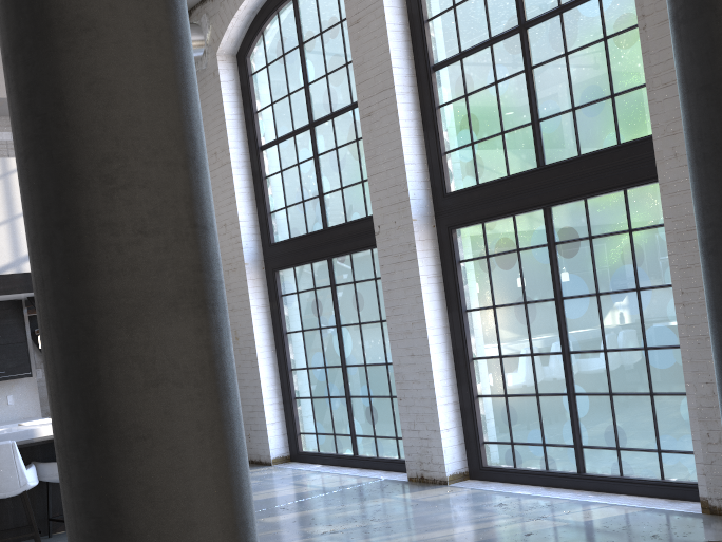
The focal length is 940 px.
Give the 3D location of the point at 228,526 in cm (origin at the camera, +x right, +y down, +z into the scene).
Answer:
(-35, 68, 242)

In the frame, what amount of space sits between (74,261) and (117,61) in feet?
1.71

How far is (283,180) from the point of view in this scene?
10.4 metres

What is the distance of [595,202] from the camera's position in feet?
23.1

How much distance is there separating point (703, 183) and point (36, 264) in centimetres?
311

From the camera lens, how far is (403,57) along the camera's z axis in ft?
27.5

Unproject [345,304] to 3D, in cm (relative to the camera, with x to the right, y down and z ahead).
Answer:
(-16, 35, 968)

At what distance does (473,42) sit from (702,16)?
374 centimetres

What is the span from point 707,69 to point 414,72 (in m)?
4.34

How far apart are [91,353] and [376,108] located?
644cm

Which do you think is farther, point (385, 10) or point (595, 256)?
point (385, 10)

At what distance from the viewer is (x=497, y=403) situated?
8.01 metres

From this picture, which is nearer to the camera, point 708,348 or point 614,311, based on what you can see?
point 708,348

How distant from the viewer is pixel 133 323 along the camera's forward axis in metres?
2.35

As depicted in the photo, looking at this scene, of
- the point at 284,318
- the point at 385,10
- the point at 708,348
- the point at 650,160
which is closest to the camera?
the point at 708,348

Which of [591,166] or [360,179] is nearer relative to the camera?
[591,166]

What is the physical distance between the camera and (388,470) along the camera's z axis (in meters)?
9.20

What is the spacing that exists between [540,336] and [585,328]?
1.49 feet

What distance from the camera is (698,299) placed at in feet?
19.9

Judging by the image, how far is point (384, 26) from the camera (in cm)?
833

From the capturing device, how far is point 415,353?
27.3ft

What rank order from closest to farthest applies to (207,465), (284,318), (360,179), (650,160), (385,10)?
1. (207,465)
2. (650,160)
3. (385,10)
4. (360,179)
5. (284,318)

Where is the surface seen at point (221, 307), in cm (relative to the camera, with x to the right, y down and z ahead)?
(-38, 10, 255)
